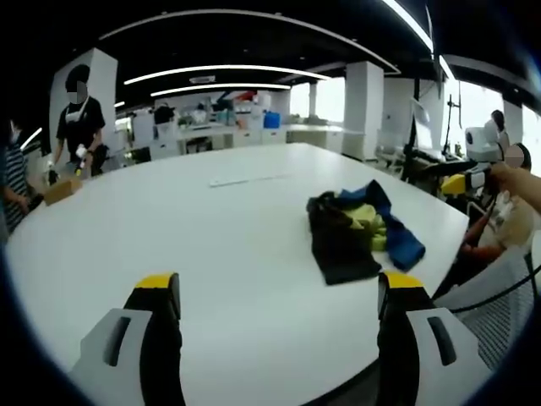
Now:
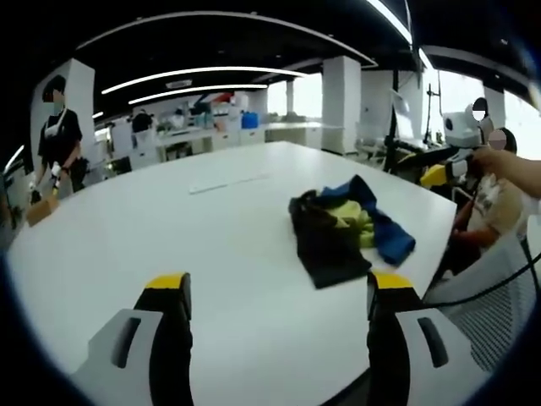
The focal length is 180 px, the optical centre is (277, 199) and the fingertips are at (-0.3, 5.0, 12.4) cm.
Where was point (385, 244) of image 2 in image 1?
[396, 249]
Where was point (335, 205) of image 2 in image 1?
[351, 207]
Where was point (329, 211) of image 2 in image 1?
[345, 212]
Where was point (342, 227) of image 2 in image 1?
[357, 228]
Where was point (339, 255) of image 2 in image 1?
[352, 255]
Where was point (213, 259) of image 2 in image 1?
[228, 251]
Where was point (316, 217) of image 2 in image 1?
[333, 217]
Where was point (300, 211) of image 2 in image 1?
[318, 210]
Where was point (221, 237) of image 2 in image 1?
[239, 230]
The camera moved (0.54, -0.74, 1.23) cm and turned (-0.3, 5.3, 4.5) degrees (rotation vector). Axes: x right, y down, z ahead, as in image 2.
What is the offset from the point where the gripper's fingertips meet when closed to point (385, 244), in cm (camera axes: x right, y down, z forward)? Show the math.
Same point in image 1: (396, 249)
Lens distortion: too large to triangulate
Depth by eye: about 27.2 cm
Right of the camera: about 19.3 cm
Down from the camera: about 8.2 cm
Offset = (right, down, depth) - fingertips = (19.3, 8.2, 27.2) - (-0.3, 5.0, 12.4) = (19.6, 3.2, 14.8) cm
If I closed now, would that point be between the fingertips? no
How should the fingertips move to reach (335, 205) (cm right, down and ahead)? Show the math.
Same point in image 1: (351, 207)
Lens distortion: small
Corrected for the turn = (351, 207) rotated by (0.3, -5.3, -4.5) degrees = (333, 201)
Shift in y = 201 - 205 = -4 px, too small to triangulate
Depth by eye: about 32.6 cm
Right of the camera: about 10.8 cm
Down from the camera: about 1.3 cm
Offset = (right, down, depth) - fingertips = (10.8, 1.3, 32.6) - (-0.3, 5.0, 12.4) = (11.1, -3.7, 20.2) cm
If I closed now, would that point be between the fingertips? no
